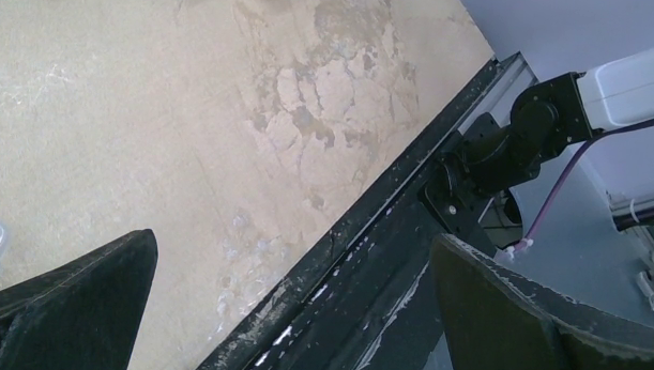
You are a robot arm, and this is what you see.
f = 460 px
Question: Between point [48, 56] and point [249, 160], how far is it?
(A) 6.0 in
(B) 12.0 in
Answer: A

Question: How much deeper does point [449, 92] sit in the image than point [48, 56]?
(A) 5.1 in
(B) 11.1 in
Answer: B

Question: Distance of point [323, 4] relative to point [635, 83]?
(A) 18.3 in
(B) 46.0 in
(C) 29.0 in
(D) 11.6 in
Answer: D

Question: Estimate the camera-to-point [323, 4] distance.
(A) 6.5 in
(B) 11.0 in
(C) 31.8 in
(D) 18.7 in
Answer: D

